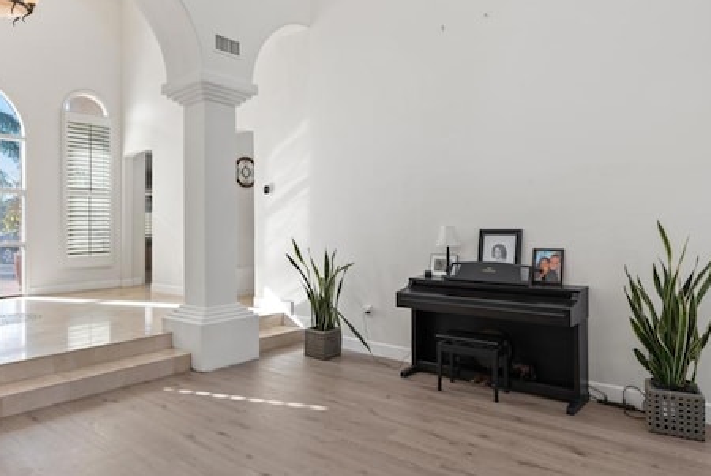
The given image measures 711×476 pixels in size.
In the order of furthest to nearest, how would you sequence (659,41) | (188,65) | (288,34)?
(288,34) → (188,65) → (659,41)

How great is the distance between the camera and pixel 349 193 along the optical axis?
16.5ft

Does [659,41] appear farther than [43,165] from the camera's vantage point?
No

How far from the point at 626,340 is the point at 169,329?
11.6 feet

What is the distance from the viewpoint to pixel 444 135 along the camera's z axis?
14.6ft

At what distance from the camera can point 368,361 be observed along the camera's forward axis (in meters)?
4.70

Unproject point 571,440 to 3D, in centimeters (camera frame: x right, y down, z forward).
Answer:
(120, 113, 303)

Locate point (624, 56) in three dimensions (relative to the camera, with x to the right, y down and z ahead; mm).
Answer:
(1809, -1229, 3595)

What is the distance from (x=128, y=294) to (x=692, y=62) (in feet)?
21.5

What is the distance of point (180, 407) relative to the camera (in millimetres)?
3422

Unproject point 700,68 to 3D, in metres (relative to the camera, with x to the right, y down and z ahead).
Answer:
(2.14, -1.06, 3.35)

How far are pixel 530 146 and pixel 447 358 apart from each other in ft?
5.78

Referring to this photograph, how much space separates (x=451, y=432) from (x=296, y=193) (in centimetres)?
311

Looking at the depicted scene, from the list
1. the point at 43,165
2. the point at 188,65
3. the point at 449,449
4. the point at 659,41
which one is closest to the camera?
the point at 449,449

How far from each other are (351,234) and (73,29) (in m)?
5.32

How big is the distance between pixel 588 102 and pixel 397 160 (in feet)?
5.31

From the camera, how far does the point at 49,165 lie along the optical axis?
686 cm

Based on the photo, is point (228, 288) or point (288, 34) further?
point (288, 34)

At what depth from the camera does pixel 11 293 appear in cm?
663

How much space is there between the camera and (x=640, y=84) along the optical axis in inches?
140

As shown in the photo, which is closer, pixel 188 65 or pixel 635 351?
pixel 635 351

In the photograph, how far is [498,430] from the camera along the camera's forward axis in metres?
3.15

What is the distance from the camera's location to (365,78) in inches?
193
